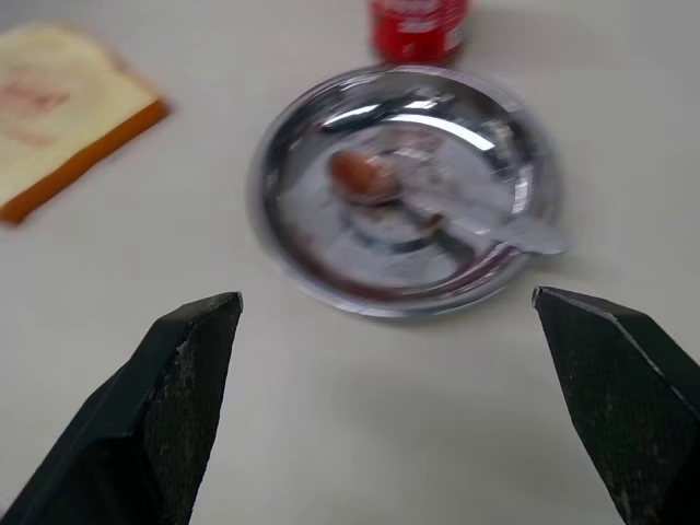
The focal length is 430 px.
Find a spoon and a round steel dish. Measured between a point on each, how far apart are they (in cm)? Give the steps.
Spoon: pixel (368, 181), depth ≈ 21.0 cm
Round steel dish: pixel (370, 261), depth ≈ 19.4 cm
Offset across the image ≈ 3.9 cm
Depth offset = 21.0 - 19.4 = 1.6 cm
Total distance = √(offset across the image² + depth offset²) = √(3.9² + 1.6²) = 4.2 cm
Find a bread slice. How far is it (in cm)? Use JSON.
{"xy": [71, 104], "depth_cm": 25.4}
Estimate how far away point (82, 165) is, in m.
0.242
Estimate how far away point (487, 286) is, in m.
0.178
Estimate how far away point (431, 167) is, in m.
0.210
